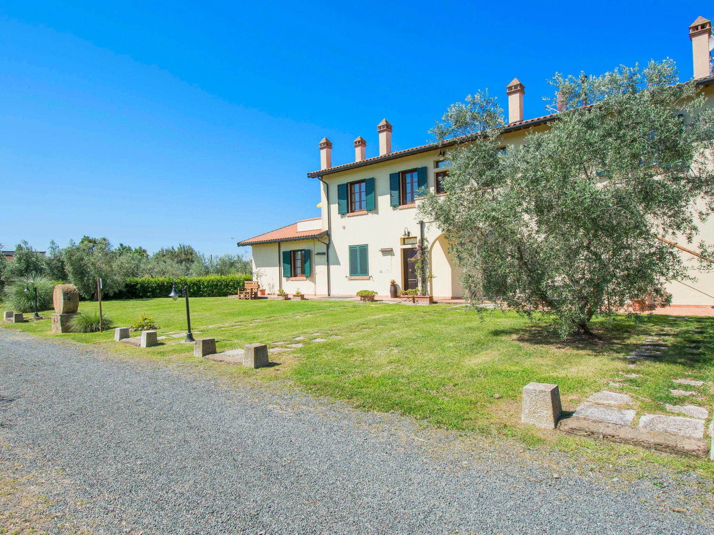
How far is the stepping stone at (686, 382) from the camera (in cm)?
432.0
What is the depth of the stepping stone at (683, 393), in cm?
400.0
